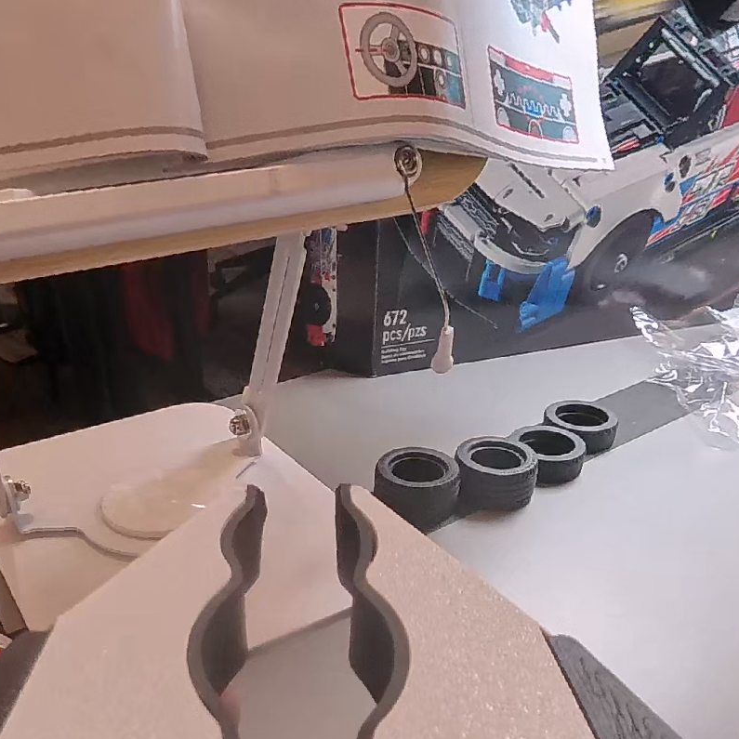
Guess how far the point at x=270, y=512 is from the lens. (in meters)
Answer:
0.378 m
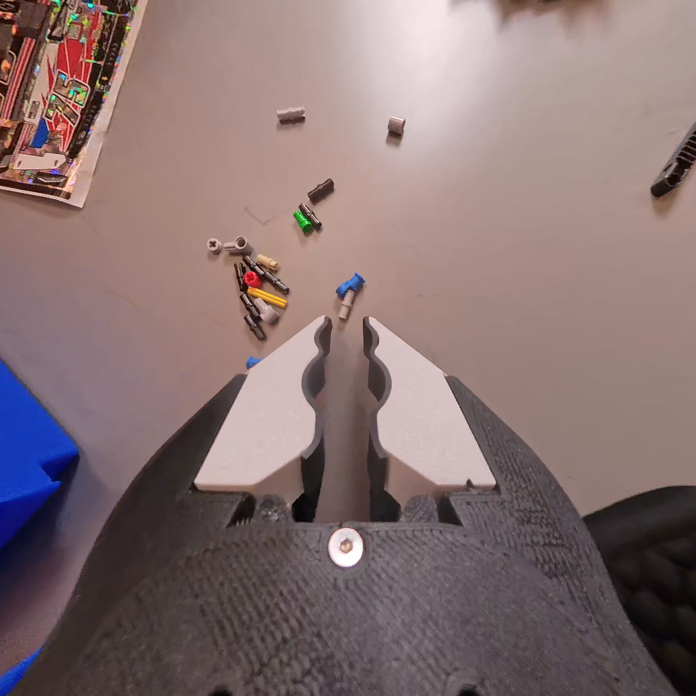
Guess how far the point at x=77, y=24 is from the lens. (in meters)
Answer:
0.192 m
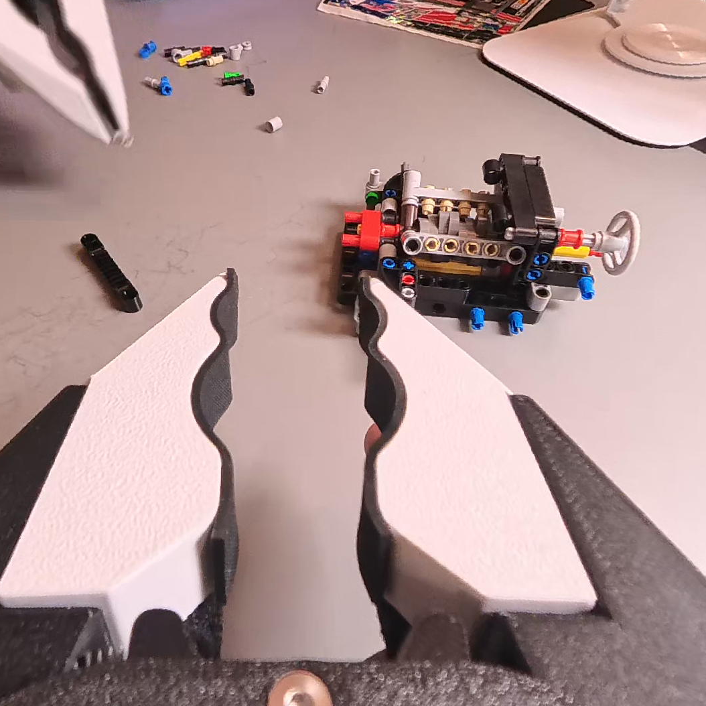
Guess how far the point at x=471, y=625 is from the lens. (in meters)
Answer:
0.067 m
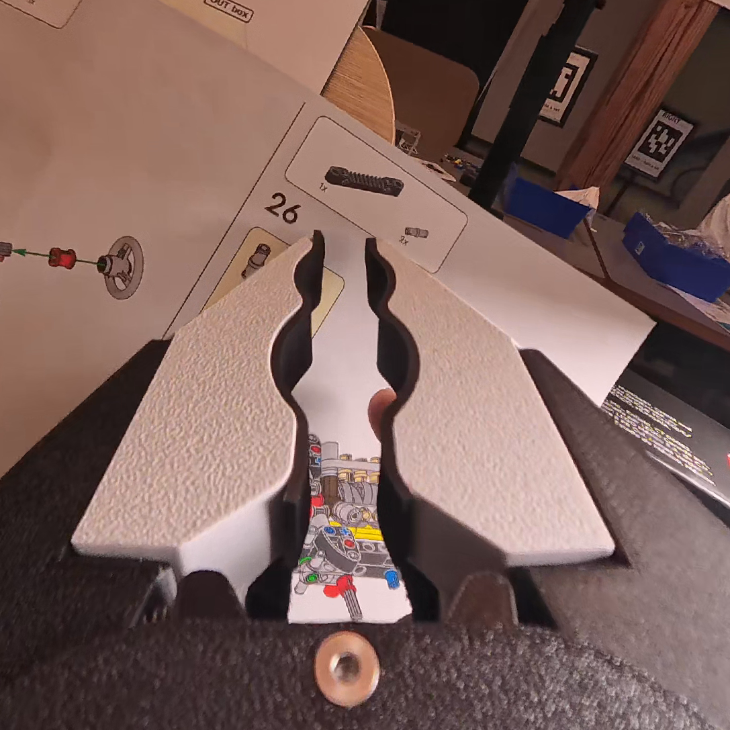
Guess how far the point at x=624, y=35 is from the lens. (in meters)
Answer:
4.323 m
